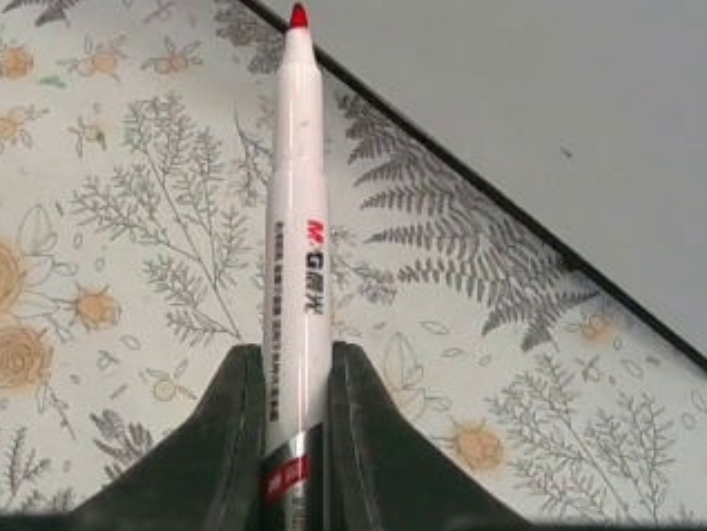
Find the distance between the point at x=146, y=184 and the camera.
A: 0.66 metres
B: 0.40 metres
B

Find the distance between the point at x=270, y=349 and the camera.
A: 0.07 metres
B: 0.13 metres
B

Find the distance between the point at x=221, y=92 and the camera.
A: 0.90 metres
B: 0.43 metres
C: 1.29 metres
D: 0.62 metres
B

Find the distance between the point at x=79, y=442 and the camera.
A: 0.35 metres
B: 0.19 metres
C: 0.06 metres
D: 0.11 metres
A

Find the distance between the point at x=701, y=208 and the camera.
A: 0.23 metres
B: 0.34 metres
B

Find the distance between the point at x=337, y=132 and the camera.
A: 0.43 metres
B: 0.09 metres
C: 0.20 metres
A

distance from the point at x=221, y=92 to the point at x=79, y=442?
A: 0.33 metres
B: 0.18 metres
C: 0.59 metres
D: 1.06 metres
B

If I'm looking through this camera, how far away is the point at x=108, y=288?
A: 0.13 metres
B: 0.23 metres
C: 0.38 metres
C

